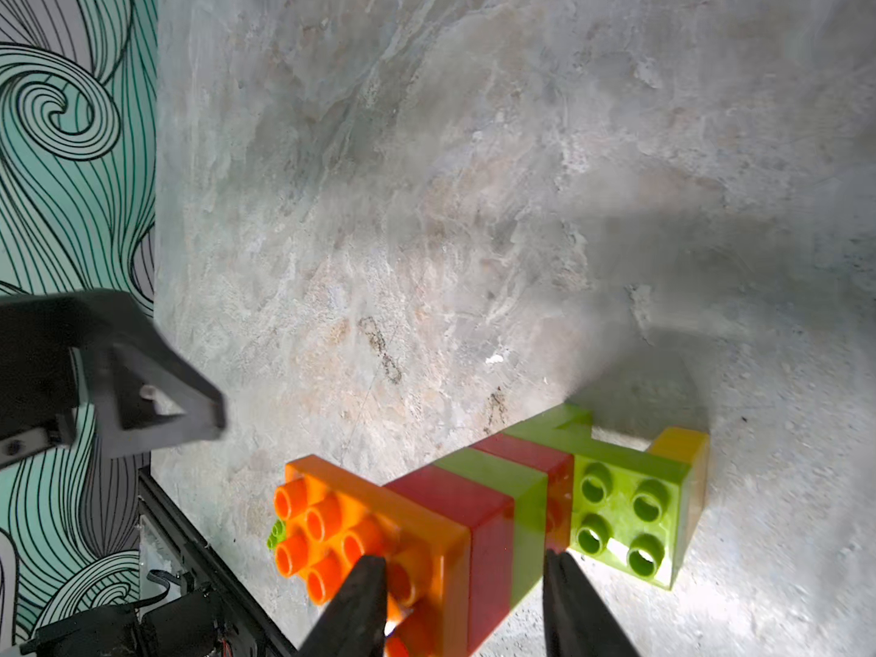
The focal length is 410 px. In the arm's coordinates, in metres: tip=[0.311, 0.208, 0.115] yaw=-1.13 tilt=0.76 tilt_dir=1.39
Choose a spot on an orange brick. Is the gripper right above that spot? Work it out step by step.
Orange brick: at (344, 517)
Where the gripper would land: (458, 575)
Offset right in the picture ≈ -0.029 m
Offset up in the picture ≈ 0.008 m
Picture right, in the arm's axes = (cos(yaw), sin(yaw)) = (cos(-1.13), sin(-1.13)) = (0.427, -0.904)
Picture up, in the arm's axes = (-sin(yaw), cos(yaw)) = (0.904, 0.427)
Move = offset right * picture right + offset up * picture up = -0.029 * (0.427, -0.904) + 0.008 * (0.904, 0.427) = (-0.005, 0.030) m
Goal = tip + move = (0.311, 0.208) + (-0.005, 0.030) = (0.306, 0.238) m
Distance to move = sqrt((-0.005)^2 + 0.030^2) = 0.030 m
Lined up (within 0.02 m)? 0.030 >= 0.02, so no
